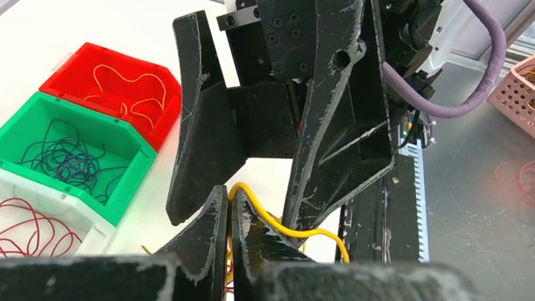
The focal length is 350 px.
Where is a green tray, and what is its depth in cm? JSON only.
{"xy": [104, 130], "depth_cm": 47.8}
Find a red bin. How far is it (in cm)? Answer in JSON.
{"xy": [107, 81], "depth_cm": 55.9}
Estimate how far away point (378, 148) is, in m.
0.176
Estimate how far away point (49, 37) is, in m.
0.653
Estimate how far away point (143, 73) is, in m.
0.545
